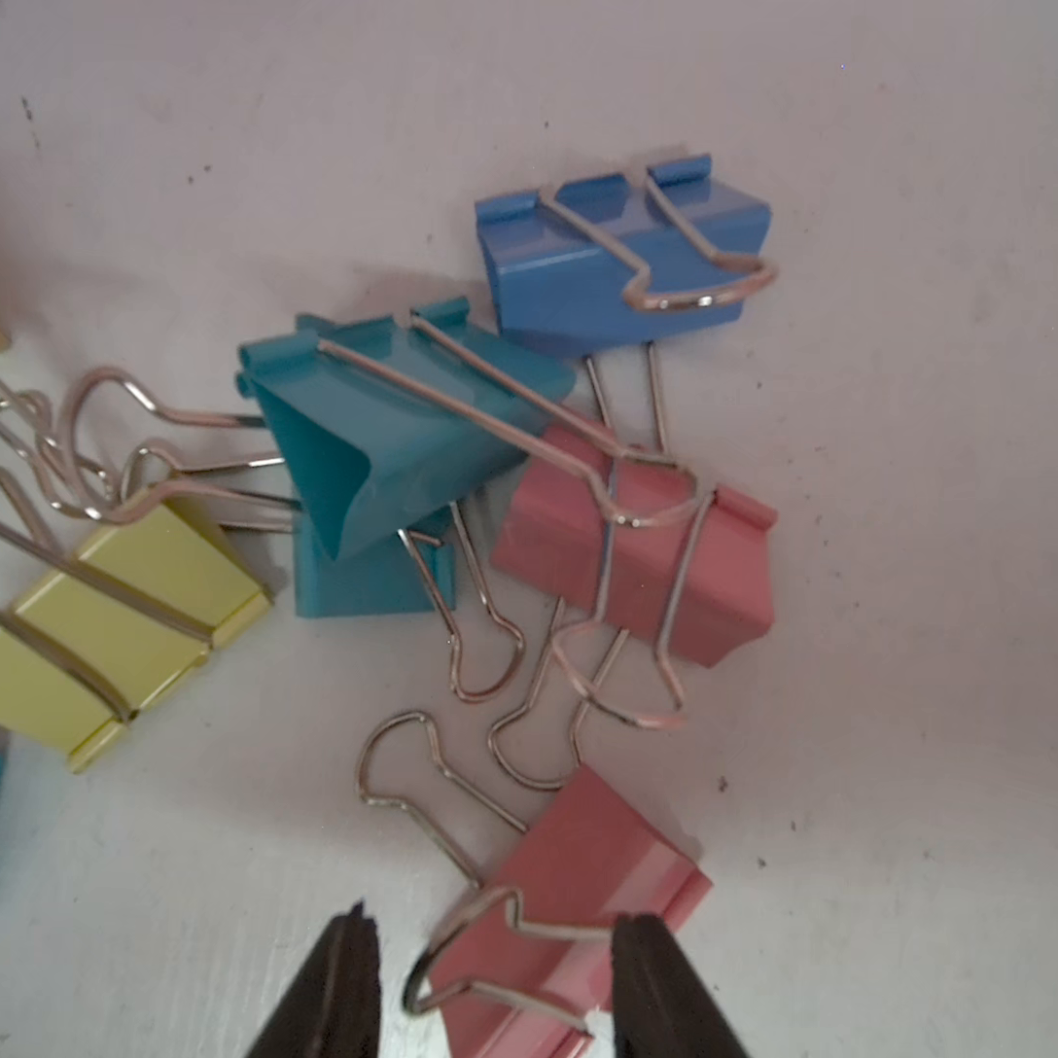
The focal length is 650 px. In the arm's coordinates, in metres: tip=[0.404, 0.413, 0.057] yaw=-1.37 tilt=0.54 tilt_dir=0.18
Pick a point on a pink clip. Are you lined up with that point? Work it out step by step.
Pink clip: at (577, 858)
Spot straight below the gripper: (512, 869)
Gap right in the image ≈ 0.013 m
Gap up in the image ≈ 0.003 m
Image right, in the arm's axes = (cos(yaw), sin(yaw)) = (cos(-1.37), sin(-1.37)) = (0.199, -0.980)
Image up, in the arm's axes = (-sin(yaw), cos(yaw)) = (0.980, 0.199)
Move = gap right × image right + gap up × image up = 0.013 × (0.199, -0.980) + 0.003 × (0.980, 0.199) = (0.006, -0.012) m
Target = tip + move = (0.404, 0.413) + (0.006, -0.012) = (0.410, 0.401) m
Length of the move = √(0.006² + (-0.012)²) = 0.013 m
Lined up (within 0.02 m)? 0.013 < 0.02, so yes
